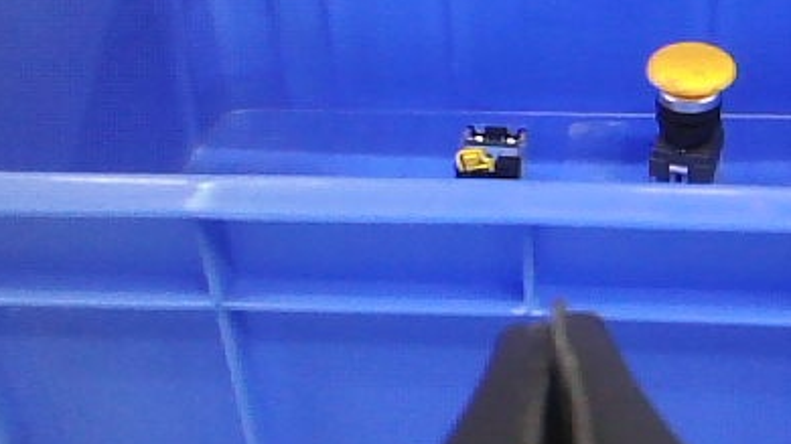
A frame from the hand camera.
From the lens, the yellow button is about 43.4 centimeters away.
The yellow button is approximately 3.8 centimeters in width.
